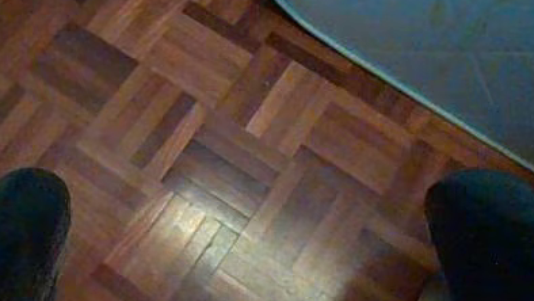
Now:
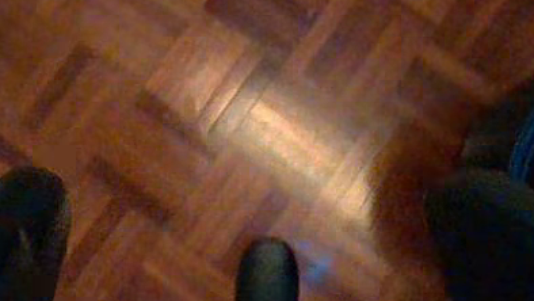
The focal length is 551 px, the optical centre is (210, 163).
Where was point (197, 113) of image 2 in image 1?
[155, 285]
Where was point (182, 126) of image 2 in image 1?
[141, 300]
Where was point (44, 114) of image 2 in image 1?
hidden
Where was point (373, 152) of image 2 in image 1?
out of view
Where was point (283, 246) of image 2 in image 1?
out of view
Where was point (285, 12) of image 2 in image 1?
[239, 186]
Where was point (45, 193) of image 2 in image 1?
on the gripper
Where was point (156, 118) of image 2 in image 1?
[115, 291]
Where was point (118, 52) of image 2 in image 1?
[78, 225]
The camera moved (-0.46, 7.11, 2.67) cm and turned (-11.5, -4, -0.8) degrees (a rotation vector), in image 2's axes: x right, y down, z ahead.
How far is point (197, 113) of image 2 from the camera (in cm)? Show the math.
In image 1: (155, 285)
Lens distortion: small
Corrected for the turn = (155, 285) rotated by (11.5, 4, 0.8) degrees = (194, 172)
Disparity in y = 172 - 113 = 59 px
Pixels from centre = 172 - 163 = 9 px
Depth = (focal length * move down - pixels from centre * move ahead) / disparity = (551 * 7.11 - 9 * 2.67) / 59 = (3917.61 - 24.03) / 59 = 3893.58 / 59 = 66.0 cm
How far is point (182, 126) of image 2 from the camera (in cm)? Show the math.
In image 1: (141, 300)
Lens distortion: small
Corrected for the turn = (141, 300) rotated by (11.5, 4, 0.8) degrees = (180, 186)
Disparity in y = 186 - 126 = 60 px
Pixels from centre = 186 - 163 = 23 px
Depth = (focal length * move down - pixels from centre * move ahead) / disparity = (551 * 7.11 - 23 * 2.67) / 60 = (3917.61 - 61.41) / 60 = 3856.2 / 60 = 64.3 cm
